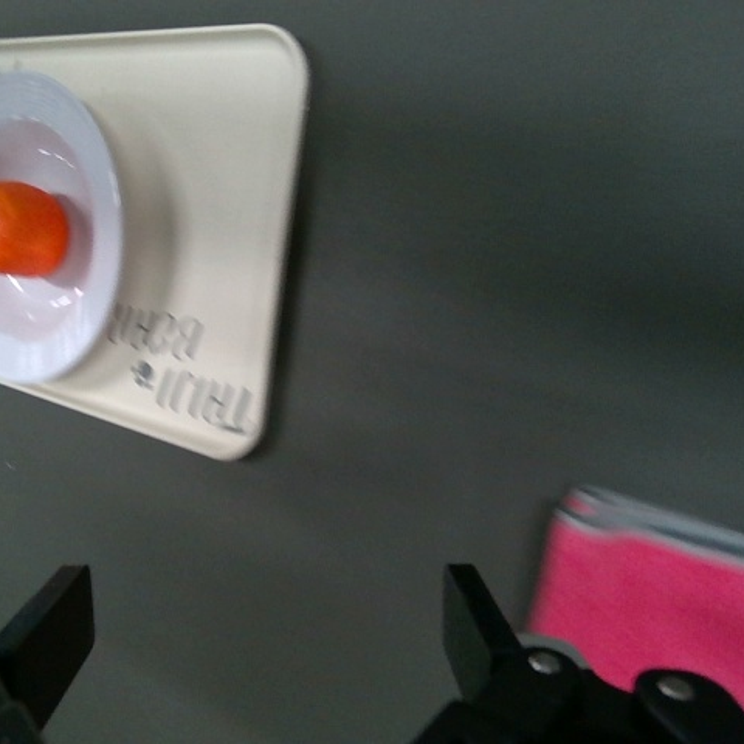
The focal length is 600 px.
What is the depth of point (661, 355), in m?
0.28
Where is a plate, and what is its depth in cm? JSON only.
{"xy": [20, 127], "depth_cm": 46.1}
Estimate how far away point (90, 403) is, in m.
0.46
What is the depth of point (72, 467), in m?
0.48
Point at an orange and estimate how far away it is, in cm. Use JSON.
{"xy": [14, 223], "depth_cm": 40.5}
